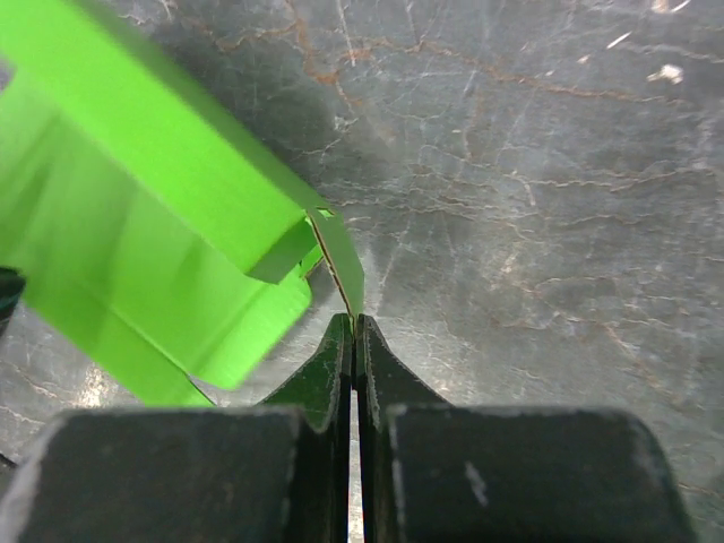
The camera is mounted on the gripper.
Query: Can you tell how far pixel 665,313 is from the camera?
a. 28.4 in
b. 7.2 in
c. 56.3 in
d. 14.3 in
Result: b
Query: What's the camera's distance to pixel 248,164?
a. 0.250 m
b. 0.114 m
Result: b
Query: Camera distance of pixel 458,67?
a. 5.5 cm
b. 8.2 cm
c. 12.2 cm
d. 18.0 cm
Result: d
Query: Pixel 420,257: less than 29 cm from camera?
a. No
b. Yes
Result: b
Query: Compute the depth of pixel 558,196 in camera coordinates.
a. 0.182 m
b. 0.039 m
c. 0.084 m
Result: a
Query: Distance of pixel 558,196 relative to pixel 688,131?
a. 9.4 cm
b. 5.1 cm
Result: b
